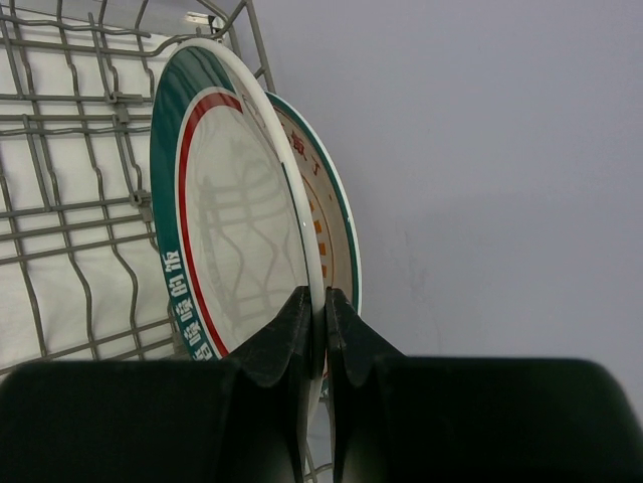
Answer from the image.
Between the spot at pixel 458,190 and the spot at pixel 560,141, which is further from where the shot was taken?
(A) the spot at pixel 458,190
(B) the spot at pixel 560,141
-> A
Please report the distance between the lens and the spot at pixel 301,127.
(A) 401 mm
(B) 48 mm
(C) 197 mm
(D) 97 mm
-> C
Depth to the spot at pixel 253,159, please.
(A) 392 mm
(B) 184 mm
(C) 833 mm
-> B
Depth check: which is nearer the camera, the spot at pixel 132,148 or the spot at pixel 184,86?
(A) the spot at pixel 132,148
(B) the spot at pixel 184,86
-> B
